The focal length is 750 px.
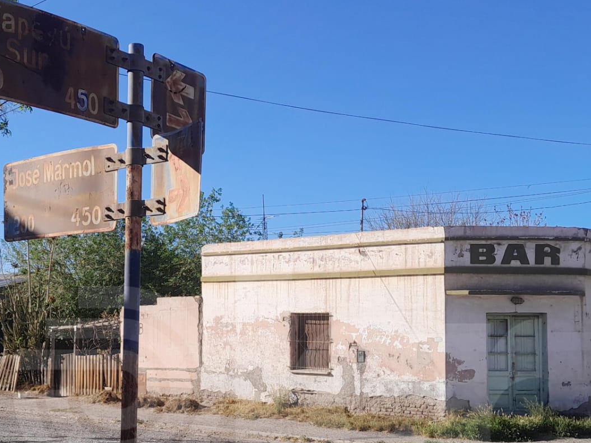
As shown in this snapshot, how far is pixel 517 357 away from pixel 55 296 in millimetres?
15524

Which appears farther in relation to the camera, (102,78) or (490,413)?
(490,413)

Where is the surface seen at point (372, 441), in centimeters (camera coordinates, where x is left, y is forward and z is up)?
(-140, 1379, -404)

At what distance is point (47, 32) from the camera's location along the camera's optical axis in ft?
15.8

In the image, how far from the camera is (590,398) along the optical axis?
15623mm

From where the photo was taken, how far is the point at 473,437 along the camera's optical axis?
13.8 metres

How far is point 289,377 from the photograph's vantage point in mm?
17320

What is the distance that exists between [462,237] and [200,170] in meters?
11.6

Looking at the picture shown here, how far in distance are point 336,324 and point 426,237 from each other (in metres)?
2.89

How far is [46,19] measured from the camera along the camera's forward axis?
478 centimetres

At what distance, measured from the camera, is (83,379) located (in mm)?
20576

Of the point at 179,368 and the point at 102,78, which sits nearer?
the point at 102,78

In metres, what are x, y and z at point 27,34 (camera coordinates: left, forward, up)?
(1.70, 4.68, 1.19)

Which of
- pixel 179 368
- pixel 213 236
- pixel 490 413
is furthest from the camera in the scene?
pixel 213 236

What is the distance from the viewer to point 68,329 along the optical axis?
22.9 m

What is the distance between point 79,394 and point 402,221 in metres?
16.5

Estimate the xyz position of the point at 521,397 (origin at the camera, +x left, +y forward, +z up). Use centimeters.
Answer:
(-460, 1544, -358)

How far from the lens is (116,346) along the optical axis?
870 inches

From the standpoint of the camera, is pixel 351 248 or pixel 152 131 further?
pixel 351 248

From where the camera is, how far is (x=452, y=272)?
615 inches

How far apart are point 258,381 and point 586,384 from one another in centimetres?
722

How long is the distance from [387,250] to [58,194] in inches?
467

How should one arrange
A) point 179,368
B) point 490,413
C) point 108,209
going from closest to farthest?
point 108,209 → point 490,413 → point 179,368
